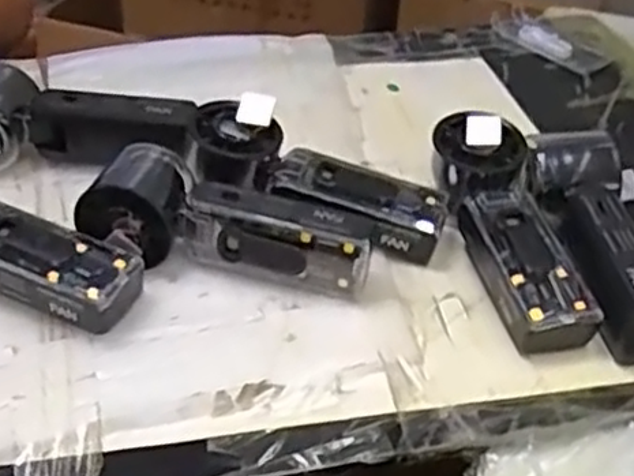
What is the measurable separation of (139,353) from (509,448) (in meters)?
0.193

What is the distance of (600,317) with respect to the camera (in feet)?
1.461

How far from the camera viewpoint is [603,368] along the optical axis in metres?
0.458

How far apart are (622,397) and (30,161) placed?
1.302 feet

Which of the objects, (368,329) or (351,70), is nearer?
(368,329)

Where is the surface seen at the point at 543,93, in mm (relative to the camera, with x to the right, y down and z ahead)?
(192, -123, 722)

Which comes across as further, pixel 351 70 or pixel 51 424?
pixel 351 70

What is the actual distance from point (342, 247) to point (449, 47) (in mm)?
372

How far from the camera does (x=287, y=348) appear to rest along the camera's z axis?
0.447 metres

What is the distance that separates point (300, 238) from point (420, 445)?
12.9 cm

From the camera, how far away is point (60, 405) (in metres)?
0.410

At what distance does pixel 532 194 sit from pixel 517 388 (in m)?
0.135

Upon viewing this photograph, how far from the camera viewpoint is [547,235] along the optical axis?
49.7cm

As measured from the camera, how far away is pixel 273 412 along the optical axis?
1.377 feet

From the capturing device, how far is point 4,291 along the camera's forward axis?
0.448 metres

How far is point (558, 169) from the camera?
1.766ft

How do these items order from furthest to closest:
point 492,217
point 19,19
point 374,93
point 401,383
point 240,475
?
point 19,19
point 374,93
point 492,217
point 401,383
point 240,475

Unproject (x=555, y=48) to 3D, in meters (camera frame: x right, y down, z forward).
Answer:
(0.215, -0.171, 0.766)

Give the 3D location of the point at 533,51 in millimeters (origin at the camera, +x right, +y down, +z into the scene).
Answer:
(196, -169, 768)

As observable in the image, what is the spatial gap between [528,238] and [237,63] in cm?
33.2

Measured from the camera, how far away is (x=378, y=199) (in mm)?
516

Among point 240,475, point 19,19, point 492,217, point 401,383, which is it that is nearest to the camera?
point 240,475

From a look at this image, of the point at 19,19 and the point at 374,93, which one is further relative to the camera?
the point at 19,19
